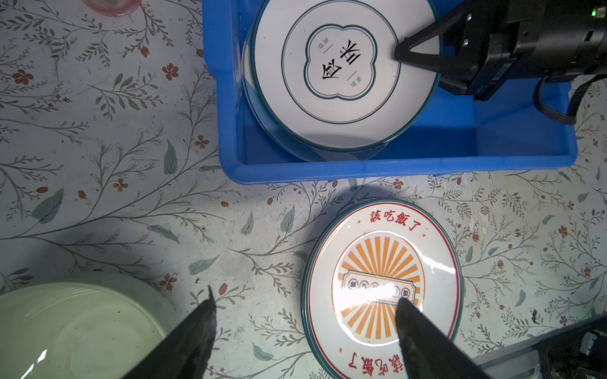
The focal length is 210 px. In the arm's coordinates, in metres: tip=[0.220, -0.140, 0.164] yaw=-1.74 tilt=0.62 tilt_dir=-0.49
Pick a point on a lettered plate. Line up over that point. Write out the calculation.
Lettered plate: pixel (382, 255)
Going straight down, the gripper lands at: (271, 254)
Error right in the picture: about 0.136 m
Error up in the picture: about -0.006 m
Picture right, in the arm's axes = (cos(yaw), sin(yaw)) = (cos(-1.74), sin(-1.74)) = (-0.168, -0.986)
Picture up, in the arm's axes = (-sin(yaw), cos(yaw)) = (0.986, -0.168)
Move = error right * picture right + error up * picture up = 0.136 * (-0.168, -0.986) + (-0.006) * (0.986, -0.168) = (-0.029, -0.133) m
Goal = tip + move = (0.220, -0.140) + (-0.029, -0.133) = (0.191, -0.273) m
Length of the move = sqrt((-0.029)^2 + (-0.133)^2) = 0.136 m
Already lined up (within 0.02 m)? 0.136 >= 0.02, so no
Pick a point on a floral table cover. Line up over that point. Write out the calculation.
Floral table cover: pixel (119, 196)
Going straight down, the gripper lands at: (271, 254)
Error right in the picture: about -0.154 m
Error up in the picture: about 0.058 m
Picture right, in the arm's axes = (cos(yaw), sin(yaw)) = (cos(-1.74), sin(-1.74)) = (-0.168, -0.986)
Picture up, in the arm's axes = (-sin(yaw), cos(yaw)) = (0.986, -0.168)
Move = error right * picture right + error up * picture up = -0.154 * (-0.168, -0.986) + 0.058 * (0.986, -0.168) = (0.083, 0.142) m
Goal = tip + move = (0.220, -0.140) + (0.083, 0.142) = (0.303, 0.002) m
Length of the move = sqrt(0.083^2 + 0.142^2) = 0.164 m
Already lined up (within 0.02 m)? 0.164 >= 0.02, so no
